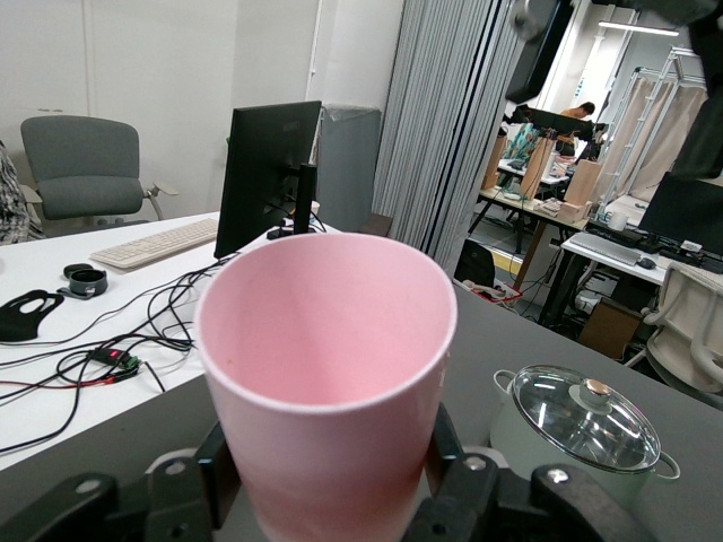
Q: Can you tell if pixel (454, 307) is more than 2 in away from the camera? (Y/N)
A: Y.
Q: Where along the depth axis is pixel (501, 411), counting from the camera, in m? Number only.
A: 0.766
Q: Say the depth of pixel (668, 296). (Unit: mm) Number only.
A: 1799
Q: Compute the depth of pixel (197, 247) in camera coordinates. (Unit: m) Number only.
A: 1.282
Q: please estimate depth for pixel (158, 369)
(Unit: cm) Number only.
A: 80.6
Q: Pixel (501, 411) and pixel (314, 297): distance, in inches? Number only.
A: 27.9
